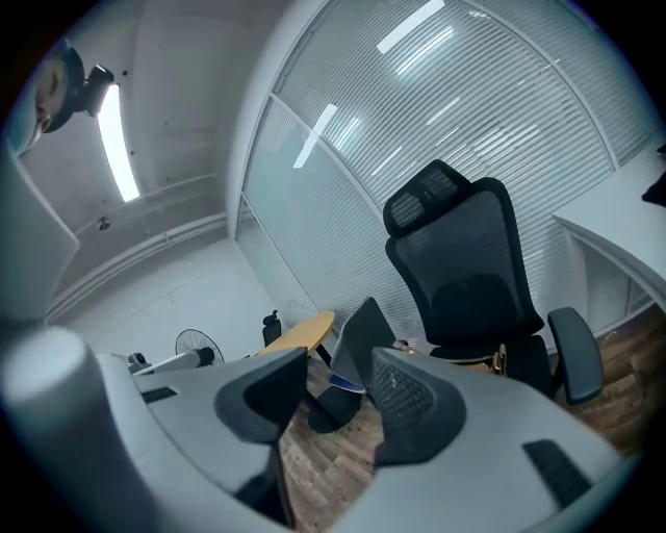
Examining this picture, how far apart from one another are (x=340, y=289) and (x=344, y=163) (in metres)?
0.861

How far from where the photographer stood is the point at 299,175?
0.968 meters

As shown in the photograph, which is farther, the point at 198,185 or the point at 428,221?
the point at 198,185

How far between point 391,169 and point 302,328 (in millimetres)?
1368

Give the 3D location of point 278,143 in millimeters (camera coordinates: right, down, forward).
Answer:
(-417, -920, 944)

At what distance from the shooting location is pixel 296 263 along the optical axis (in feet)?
4.718

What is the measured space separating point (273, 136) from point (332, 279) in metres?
1.209

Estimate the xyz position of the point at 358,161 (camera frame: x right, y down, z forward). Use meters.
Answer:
(0.118, -0.532, 0.697)

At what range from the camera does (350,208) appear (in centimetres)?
86.1

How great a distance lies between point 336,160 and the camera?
76.5 cm

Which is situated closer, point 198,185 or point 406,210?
point 406,210

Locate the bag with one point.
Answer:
(474, 360)

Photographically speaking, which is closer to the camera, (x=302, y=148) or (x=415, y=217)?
(x=415, y=217)

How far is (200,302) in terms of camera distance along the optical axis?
186.8cm

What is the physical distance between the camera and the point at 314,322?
1.312m

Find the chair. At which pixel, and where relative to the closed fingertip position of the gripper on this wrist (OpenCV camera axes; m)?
(467, 271), offset (0.471, -0.041, 0.347)

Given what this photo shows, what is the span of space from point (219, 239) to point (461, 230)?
3.039 metres

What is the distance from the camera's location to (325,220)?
1.003m

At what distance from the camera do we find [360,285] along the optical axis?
41.95 inches
